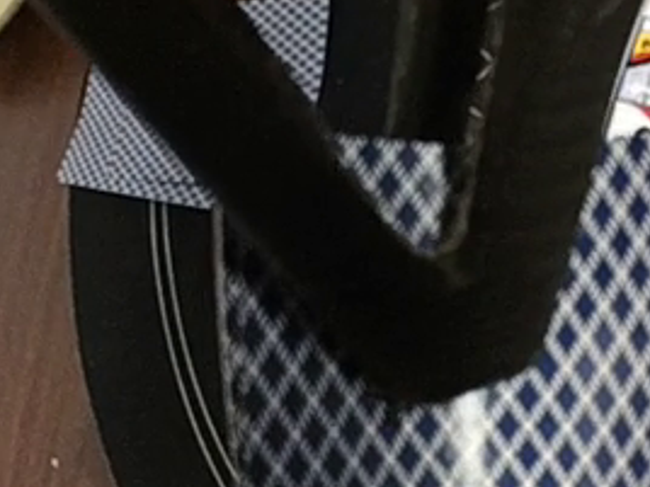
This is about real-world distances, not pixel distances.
- the spot at pixel (260, 454) → the spot at pixel (464, 209) length: 0.030 m
- the spot at pixel (619, 410) compared to the spot at pixel (343, 23), nearer: the spot at pixel (619, 410)
- the spot at pixel (122, 316) or the spot at pixel (277, 296) farther away: the spot at pixel (122, 316)
- dist the spot at pixel (619, 410) to the spot at pixel (343, 23): 0.193 m
- camera-to-spot at pixel (260, 454) distance: 0.077 m
- the spot at pixel (304, 219) range from camera: 0.067 m
- the spot at pixel (464, 209) distance from lens: 0.072 m
